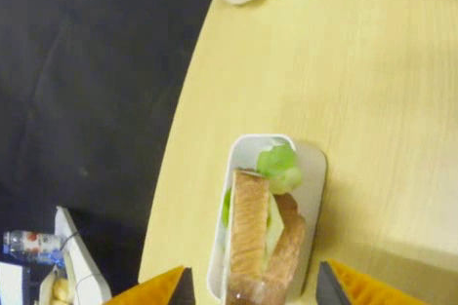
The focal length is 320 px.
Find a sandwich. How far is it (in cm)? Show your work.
Position in the image: (261, 217)
Endpoints: (225, 245), (300, 246)
Size in the image = √((300 - 225)² + (246 - 245)²) = 75 px
Real size ≈ 3.5 cm
Depth = focal length · real size / size in the image = 320 · 3.5 / 75 = 14.9 cm
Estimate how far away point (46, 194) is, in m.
0.762
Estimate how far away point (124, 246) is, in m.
0.961
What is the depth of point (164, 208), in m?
0.408
